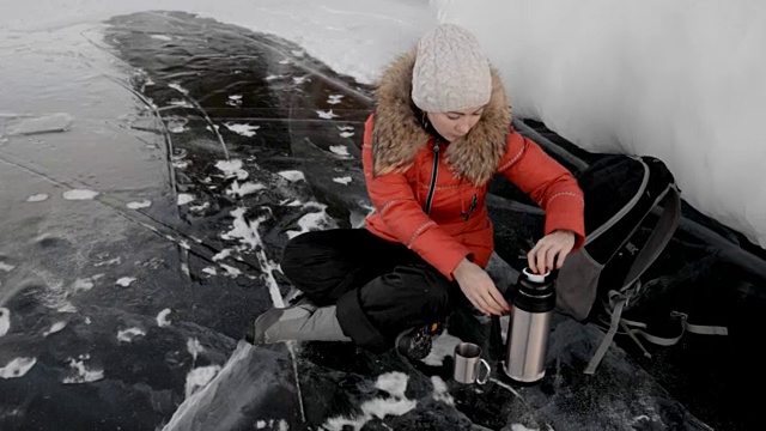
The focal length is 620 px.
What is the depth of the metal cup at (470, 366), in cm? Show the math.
Endpoints: (472, 342), (472, 384)
Real size ~ 15.1 cm
Size in pixels = 384 - 342 = 42 px
Depth = focal length * real size / size in pixels = 620 * 15.1 / 42 = 222.9 cm
